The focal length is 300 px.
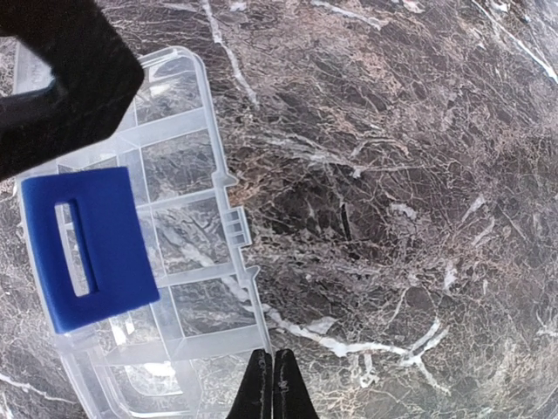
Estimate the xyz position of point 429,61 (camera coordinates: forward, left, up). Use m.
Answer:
(0.143, -0.092, 0.086)

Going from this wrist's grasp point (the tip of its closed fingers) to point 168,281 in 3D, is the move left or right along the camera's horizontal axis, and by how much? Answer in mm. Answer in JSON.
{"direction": "left", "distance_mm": 45}

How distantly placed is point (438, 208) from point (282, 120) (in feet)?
0.30

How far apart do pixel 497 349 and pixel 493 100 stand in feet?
0.53

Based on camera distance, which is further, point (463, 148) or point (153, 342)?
point (463, 148)

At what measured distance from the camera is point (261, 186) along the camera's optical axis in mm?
131

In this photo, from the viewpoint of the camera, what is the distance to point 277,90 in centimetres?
13.4

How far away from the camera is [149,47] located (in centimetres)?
12.9

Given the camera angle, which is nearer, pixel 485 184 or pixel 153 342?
pixel 153 342

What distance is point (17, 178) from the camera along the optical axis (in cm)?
11.9

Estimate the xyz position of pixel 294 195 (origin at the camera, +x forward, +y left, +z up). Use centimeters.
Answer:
(13.2, -1.0, 0.6)

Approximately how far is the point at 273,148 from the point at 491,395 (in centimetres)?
21.8

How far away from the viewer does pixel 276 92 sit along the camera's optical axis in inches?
5.26

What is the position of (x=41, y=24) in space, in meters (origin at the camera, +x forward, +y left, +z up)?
(0.024, 0.028, 0.023)

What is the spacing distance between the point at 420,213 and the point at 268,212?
77mm

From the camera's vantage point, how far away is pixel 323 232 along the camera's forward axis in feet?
0.44

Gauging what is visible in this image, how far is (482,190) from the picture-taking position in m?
0.14

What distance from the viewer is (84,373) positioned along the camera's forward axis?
0.387 feet

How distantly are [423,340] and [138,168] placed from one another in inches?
6.54

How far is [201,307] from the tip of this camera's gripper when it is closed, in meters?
0.04

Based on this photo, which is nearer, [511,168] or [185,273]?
[185,273]

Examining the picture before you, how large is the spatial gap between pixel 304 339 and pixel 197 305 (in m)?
0.05

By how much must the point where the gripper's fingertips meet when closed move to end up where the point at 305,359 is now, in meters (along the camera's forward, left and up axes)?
(0.037, -0.016, -0.019)

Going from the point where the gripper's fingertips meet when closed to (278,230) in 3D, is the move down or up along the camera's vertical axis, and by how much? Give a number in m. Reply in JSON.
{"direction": "up", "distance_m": 0.043}

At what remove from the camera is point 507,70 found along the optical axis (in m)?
0.15
